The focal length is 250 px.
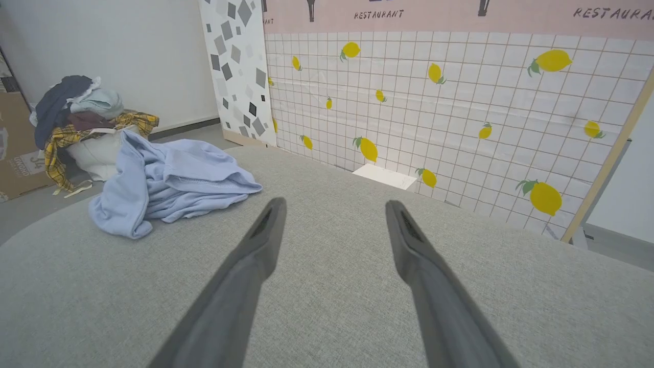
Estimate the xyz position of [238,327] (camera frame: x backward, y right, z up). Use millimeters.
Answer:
(-63, -22, -36)

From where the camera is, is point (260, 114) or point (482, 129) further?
point (260, 114)

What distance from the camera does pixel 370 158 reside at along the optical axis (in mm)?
995

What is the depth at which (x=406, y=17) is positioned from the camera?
72.1 cm

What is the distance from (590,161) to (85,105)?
1.773 metres

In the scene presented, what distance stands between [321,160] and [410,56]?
0.569 m

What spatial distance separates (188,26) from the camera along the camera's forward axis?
1.587 meters

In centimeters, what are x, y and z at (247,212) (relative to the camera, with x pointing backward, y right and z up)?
(-35.0, -11.1, -4.1)

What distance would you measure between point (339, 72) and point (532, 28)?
0.573 m

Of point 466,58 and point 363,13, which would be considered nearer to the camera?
point 466,58

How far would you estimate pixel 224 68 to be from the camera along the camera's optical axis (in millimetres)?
1339

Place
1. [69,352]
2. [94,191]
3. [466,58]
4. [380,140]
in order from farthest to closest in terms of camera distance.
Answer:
[94,191], [380,140], [466,58], [69,352]

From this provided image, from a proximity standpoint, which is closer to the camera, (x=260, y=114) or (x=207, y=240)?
(x=207, y=240)

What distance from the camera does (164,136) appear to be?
1.678 m

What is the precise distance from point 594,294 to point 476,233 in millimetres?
121

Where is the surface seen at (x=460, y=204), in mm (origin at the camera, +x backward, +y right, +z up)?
(-835, 445, -69)

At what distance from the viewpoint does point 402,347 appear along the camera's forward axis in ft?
0.639

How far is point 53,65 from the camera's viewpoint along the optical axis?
1181 millimetres

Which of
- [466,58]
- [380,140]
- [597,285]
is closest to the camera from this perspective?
[597,285]

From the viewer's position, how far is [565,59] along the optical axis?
1.810ft

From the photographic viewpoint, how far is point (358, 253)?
28.1cm

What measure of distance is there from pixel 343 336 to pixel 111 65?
1.872 metres

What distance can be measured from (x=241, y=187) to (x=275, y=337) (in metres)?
0.233
